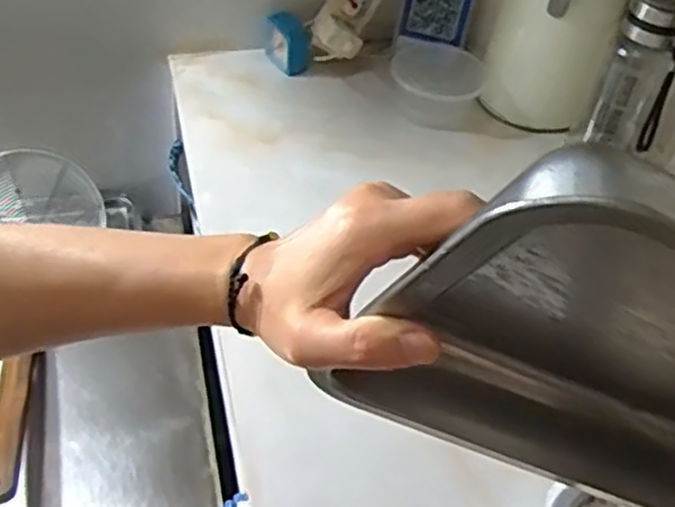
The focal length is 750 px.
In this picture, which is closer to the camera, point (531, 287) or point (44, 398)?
point (531, 287)

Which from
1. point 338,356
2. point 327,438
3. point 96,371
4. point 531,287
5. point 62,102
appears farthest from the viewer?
point 62,102

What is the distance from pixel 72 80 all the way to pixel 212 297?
0.866m

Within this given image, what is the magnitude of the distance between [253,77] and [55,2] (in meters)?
0.312

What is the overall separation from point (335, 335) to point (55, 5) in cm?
91.2

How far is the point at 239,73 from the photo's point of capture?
37.69 inches

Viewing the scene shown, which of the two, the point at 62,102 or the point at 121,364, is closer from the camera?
the point at 121,364

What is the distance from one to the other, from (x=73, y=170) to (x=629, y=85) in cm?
69.6

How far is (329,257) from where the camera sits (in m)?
0.301

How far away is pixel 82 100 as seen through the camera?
109.7 cm

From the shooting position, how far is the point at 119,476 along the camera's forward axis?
0.823 metres

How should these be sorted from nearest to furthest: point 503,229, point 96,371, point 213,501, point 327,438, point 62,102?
1. point 503,229
2. point 327,438
3. point 213,501
4. point 96,371
5. point 62,102

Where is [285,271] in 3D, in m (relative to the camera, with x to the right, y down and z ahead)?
(-0.022, 0.008, 0.318)

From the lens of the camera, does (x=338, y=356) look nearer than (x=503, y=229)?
No

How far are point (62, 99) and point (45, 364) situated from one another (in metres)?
0.416

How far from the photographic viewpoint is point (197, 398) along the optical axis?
93.1 centimetres

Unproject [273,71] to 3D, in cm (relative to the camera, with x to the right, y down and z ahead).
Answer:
(-8.4, -23.9, 96.9)

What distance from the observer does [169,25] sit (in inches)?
44.23

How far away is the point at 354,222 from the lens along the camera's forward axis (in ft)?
0.983

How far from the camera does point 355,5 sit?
0.894m

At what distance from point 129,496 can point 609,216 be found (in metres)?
0.731

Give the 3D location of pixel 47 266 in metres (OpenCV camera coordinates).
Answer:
(-0.134, 0.006, 0.340)

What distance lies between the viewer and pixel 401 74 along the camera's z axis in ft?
2.935
